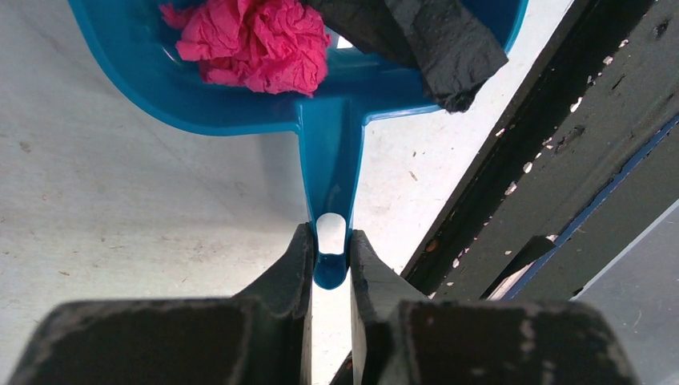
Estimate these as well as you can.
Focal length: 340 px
The real-world distance between the blue dustpan at (328, 144) and the spot at pixel (596, 281) is approximately 24.3 centimeters.
The real-world distance between the spot at pixel (608, 66) and the spot at pixel (53, 106) is approximately 20.5 centimeters.
The real-world distance between the spot at pixel (65, 276) and the spot at pixel (59, 19) is approximately 10.5 centimeters.
The real-world distance between the spot at pixel (64, 211) and the spot at pixel (647, 336) is approximately 47.3 centimeters.
The distance from the camera to the spot at pixel (647, 336) exceeds that to the spot at pixel (59, 19) by 24.1 centimeters.
The spot at pixel (65, 276) is farther from the camera than the spot at pixel (53, 106) by 3.9 centimeters.
